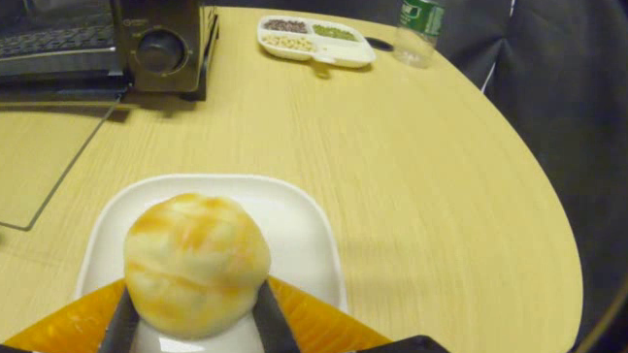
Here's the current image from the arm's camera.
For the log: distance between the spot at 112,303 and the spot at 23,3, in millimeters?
510mm

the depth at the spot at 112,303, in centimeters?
9.8cm

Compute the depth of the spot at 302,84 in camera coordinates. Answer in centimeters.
31.0cm

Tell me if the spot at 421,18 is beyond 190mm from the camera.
yes

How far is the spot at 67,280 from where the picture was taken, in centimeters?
12.2cm

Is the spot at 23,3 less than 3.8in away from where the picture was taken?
no

